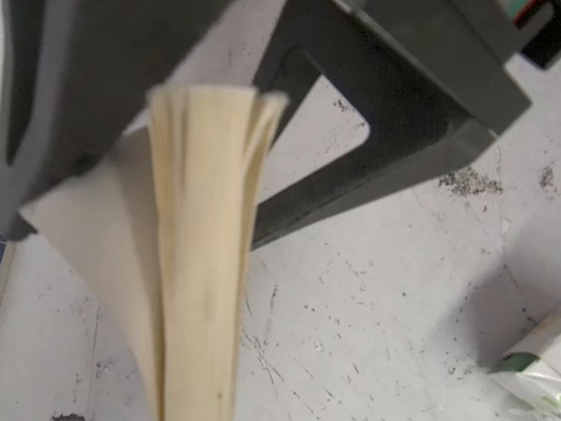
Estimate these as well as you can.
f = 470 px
<question>The spot at pixel (80, 388) is further than the paperback near (202, 315) by how much?</question>
<answer>Depth difference is 19.6 centimetres.</answer>
<question>The spot at pixel (291, 383) is further than the spot at pixel (458, 10) by how much?</question>
<answer>Depth difference is 15.5 centimetres.</answer>
<question>The spot at pixel (447, 296) is further than the spot at pixel (242, 104) by how much?</question>
<answer>Depth difference is 17.2 centimetres.</answer>
<question>Guess how far the spot at pixel (99, 391) is from the lens.</question>
<answer>Its depth is about 26.0 centimetres.</answer>
<question>does the spot at pixel (111, 17) exceed 13 centimetres in distance from the camera
Return a boolean.</question>
<answer>false</answer>
